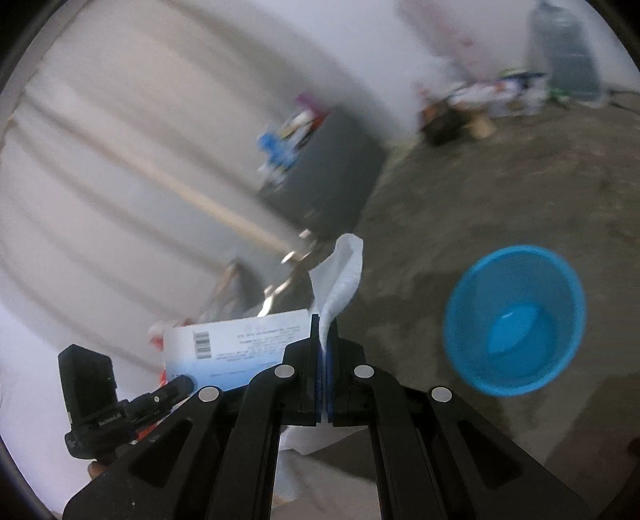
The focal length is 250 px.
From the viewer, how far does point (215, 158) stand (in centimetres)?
98.8

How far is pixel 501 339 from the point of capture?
406 mm

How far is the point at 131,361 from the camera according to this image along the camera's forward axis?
3.615 feet

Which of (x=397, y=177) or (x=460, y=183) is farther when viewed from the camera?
(x=397, y=177)

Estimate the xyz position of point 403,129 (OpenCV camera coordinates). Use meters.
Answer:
(0.356, -0.632, 0.989)

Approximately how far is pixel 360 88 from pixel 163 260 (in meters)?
1.254

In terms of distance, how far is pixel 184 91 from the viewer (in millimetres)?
802

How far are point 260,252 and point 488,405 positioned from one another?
3.770ft

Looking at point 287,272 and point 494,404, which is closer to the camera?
point 494,404

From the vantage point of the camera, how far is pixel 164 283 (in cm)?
110.9

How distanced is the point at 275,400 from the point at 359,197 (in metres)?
1.057

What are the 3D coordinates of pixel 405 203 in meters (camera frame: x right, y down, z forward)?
(0.303, -0.237, 0.892)

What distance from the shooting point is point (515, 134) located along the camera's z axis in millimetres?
593

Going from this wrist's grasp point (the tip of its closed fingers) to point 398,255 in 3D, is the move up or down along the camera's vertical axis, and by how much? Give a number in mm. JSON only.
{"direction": "up", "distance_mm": 71}

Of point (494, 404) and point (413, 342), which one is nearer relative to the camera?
point (494, 404)

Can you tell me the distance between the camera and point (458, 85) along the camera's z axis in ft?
2.502

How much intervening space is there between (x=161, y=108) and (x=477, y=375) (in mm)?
1428

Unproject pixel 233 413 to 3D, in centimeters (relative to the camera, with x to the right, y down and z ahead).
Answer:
(-2.8, 4.5, 6.1)

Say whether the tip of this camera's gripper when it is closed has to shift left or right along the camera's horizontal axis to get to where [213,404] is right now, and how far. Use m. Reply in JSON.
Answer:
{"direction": "left", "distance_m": 0.034}

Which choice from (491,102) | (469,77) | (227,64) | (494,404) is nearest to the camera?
(494,404)

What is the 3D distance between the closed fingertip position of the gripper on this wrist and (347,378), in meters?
0.054

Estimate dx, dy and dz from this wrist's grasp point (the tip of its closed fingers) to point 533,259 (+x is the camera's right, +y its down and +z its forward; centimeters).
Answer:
(37.6, -4.7, 20.2)

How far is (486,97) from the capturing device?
0.621 meters

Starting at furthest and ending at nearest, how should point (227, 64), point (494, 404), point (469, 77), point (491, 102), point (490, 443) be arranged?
point (227, 64), point (469, 77), point (491, 102), point (494, 404), point (490, 443)

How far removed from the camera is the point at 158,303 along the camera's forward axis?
3.665 ft

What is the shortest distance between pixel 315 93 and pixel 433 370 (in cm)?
134.0

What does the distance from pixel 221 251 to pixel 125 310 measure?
70.2 centimetres
